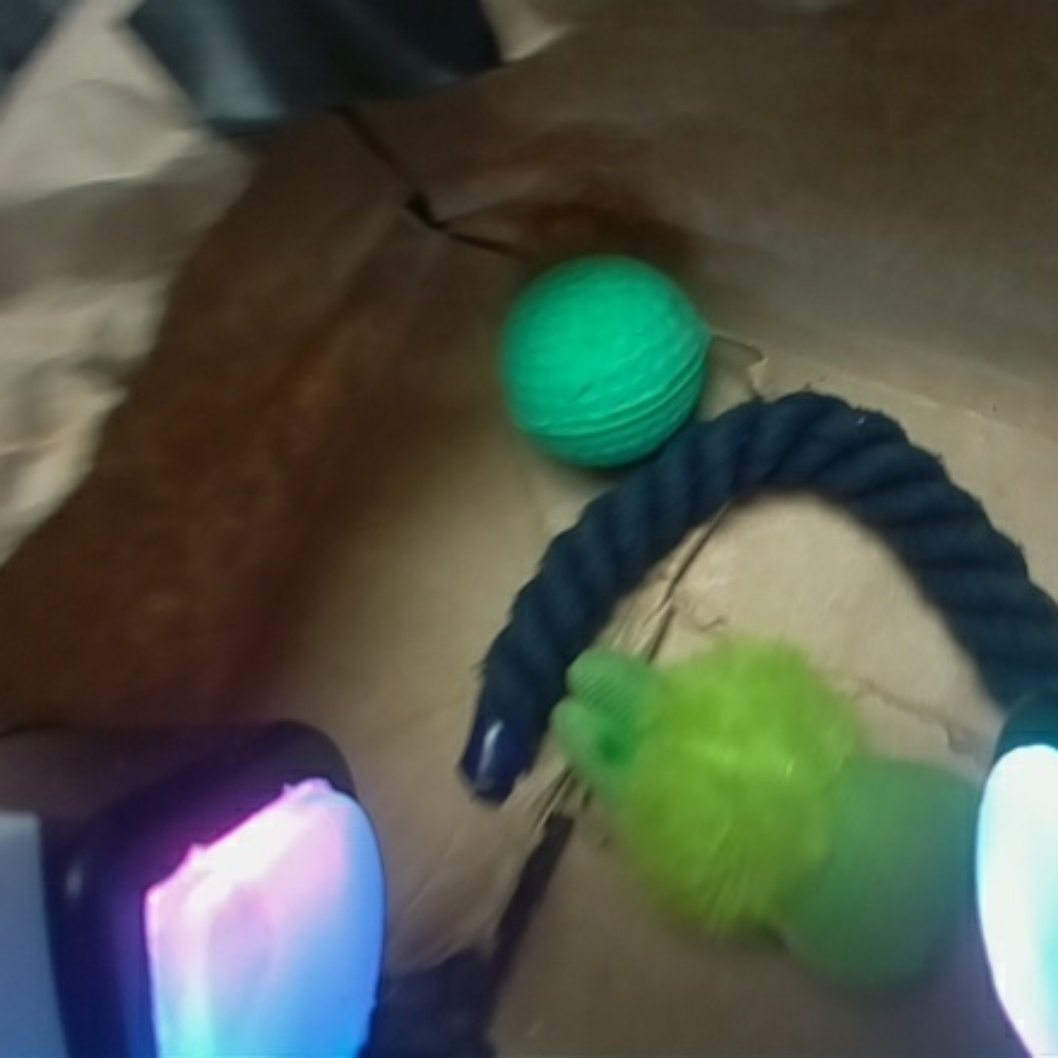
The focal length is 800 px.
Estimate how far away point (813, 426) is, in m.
0.152
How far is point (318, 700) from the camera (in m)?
0.170
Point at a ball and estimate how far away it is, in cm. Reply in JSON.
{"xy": [607, 342], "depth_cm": 14.2}
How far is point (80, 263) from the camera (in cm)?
8.7
